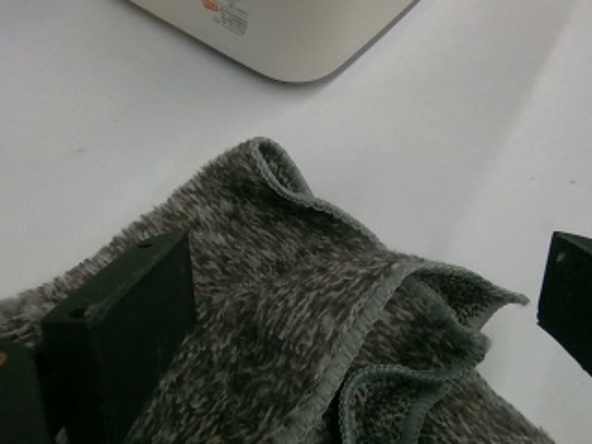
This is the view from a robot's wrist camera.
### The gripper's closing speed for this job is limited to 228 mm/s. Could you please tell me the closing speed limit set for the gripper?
228 mm/s

### How far away does pixel x=87, y=43 sit from the point where this was shot? (Unit: cm) Leave out the unit.
22.6

### Distance of the cloth near x=309, y=306 from the lens? (Unit: cm) Leave out the unit.
11.1

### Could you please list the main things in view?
Cloth, pale object, gripper fingers, white surface

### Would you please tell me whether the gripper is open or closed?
Open

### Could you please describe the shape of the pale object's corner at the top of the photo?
The corner is smoothly rounded.

